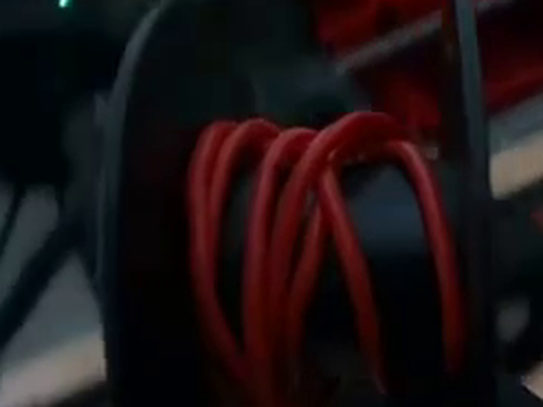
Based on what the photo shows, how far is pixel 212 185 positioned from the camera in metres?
0.113

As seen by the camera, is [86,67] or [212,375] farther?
[86,67]

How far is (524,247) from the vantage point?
19.2cm

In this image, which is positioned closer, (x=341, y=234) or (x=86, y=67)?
(x=341, y=234)

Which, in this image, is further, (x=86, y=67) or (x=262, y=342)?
(x=86, y=67)

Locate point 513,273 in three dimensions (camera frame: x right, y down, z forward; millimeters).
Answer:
(67, 19, 190)

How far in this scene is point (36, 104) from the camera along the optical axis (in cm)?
20.0

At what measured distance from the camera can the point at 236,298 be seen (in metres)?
0.109

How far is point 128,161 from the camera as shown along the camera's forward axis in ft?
0.339

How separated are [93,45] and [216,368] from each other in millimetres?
121

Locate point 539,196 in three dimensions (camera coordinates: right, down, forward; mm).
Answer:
(215, -6, 547)

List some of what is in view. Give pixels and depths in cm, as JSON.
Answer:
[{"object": "black spool", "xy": [394, 245], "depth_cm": 10.1}]

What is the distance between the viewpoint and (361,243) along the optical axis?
0.338ft

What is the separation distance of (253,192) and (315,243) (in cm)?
1.3

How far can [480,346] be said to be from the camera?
0.085 m

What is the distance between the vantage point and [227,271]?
4.33 inches
